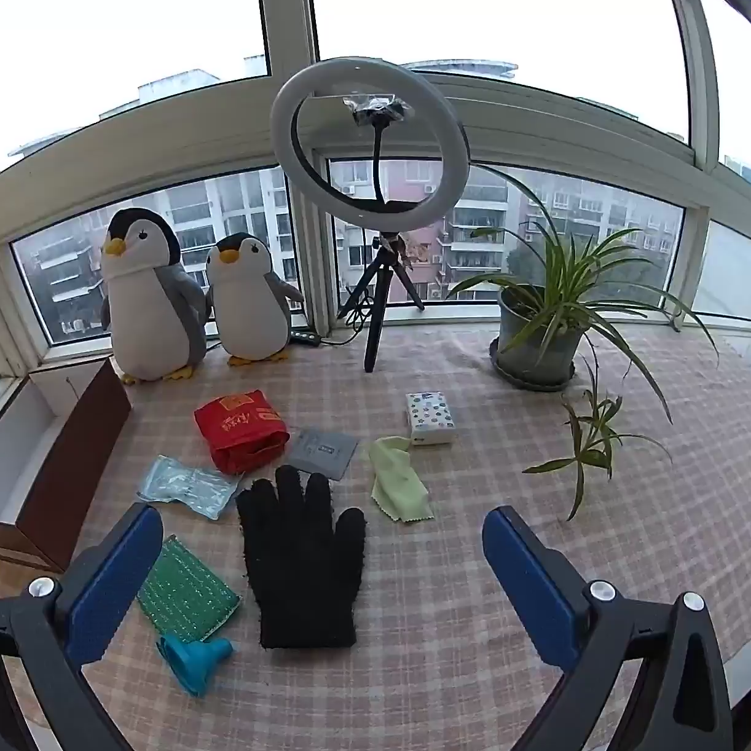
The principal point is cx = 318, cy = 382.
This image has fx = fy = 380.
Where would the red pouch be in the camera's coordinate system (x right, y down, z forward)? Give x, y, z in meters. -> (-0.091, 0.046, 0.451)
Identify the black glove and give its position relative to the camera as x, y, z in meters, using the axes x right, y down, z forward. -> (-0.016, 0.160, 0.330)
